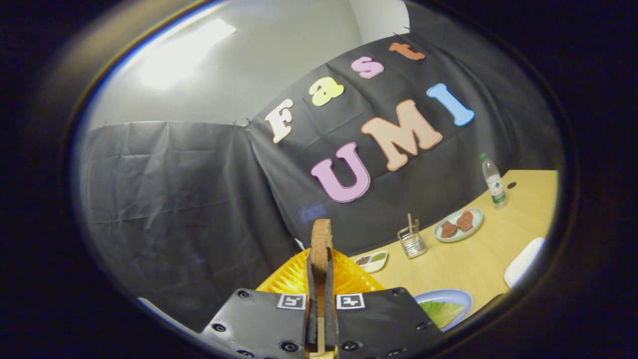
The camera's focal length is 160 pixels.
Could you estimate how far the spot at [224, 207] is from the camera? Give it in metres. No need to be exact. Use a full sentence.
From the lens, the spot at [224, 207] is about 0.75m away.
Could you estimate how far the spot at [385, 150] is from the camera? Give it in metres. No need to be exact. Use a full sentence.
From the lens, the spot at [385, 150] is about 0.81m away.
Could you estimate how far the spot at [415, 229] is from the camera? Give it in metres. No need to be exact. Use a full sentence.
From the lens, the spot at [415, 229] is about 0.49m away.
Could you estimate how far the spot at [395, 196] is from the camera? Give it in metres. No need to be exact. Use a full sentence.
From the lens, the spot at [395, 196] is about 0.79m away.
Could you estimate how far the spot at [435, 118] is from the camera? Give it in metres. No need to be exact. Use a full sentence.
From the lens, the spot at [435, 118] is about 0.66m away.
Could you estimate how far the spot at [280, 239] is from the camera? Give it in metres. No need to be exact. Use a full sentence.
From the lens, the spot at [280, 239] is about 0.90m away.
